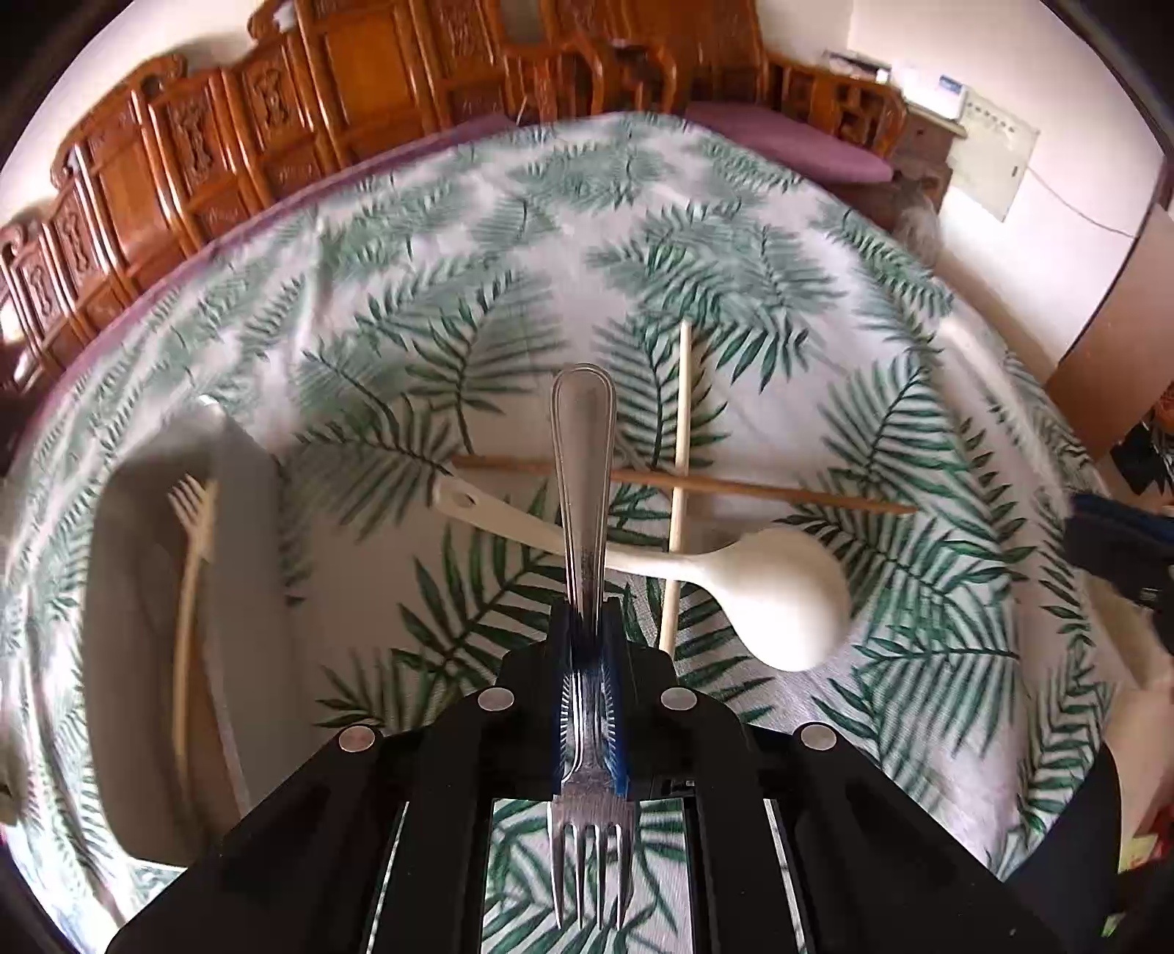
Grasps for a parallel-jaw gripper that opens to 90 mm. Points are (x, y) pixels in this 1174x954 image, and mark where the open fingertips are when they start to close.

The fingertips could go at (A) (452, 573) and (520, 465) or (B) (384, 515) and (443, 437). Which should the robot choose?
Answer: A

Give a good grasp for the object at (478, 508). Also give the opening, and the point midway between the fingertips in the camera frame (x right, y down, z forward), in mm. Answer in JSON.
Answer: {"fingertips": [[450, 559], [514, 472]], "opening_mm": 46, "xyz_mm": [-43, 6, 183]}

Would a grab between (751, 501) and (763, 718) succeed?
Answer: Yes

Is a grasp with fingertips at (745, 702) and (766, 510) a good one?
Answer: Yes

